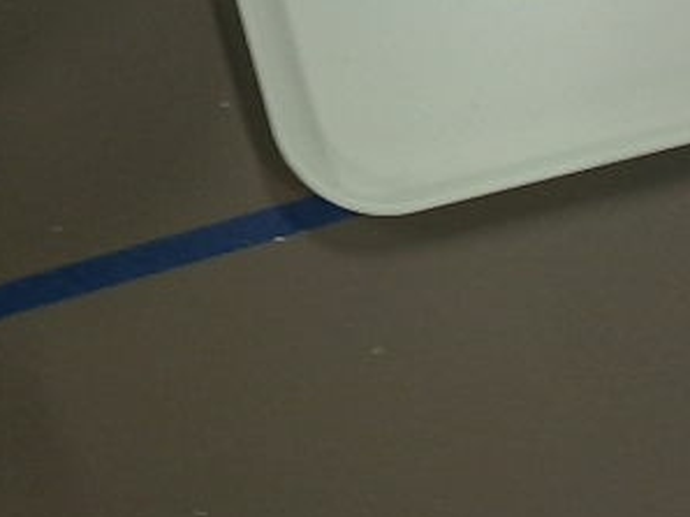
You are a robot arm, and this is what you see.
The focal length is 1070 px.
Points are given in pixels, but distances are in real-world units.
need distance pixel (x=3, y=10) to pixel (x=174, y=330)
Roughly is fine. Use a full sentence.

A string stretched from pixel (x=3, y=10) to pixel (x=174, y=330) would measure 11 centimeters.

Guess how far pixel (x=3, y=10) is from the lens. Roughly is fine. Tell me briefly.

The distance from the camera to pixel (x=3, y=10) is 34 centimeters.

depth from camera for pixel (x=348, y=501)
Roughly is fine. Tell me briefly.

The image puts pixel (x=348, y=501) at a depth of 32 centimeters.

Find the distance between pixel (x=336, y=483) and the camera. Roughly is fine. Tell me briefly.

The camera's distance to pixel (x=336, y=483) comes out to 32 centimeters.

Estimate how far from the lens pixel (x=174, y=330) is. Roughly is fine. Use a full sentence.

Relative to the camera, pixel (x=174, y=330) sits at a depth of 33 centimeters.

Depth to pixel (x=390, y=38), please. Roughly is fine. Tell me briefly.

Pixel (x=390, y=38) is at a depth of 34 centimeters.

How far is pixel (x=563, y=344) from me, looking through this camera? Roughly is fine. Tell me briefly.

The camera depth at pixel (x=563, y=344) is 33 centimeters.

